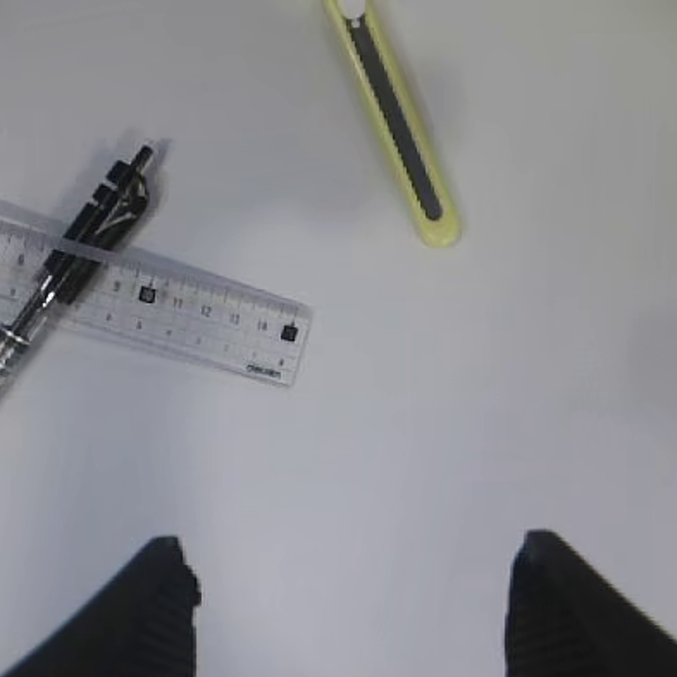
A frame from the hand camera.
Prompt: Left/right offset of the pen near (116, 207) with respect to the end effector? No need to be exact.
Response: 3 inches to the left, more or less.

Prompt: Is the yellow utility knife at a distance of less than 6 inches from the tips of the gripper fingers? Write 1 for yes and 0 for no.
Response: 0

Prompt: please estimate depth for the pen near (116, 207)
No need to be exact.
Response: 11 inches or so.

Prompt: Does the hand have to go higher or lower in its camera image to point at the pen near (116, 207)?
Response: Up, in the camera frame.

